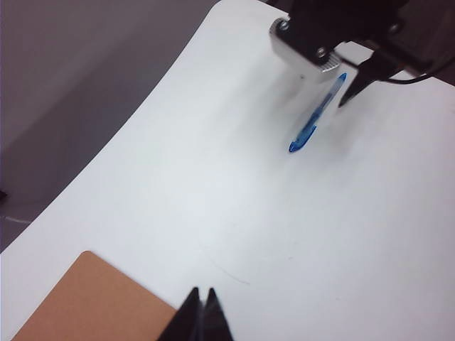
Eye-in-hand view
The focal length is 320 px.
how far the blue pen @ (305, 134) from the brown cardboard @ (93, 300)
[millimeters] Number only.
306
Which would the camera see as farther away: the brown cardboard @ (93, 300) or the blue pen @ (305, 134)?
blue pen
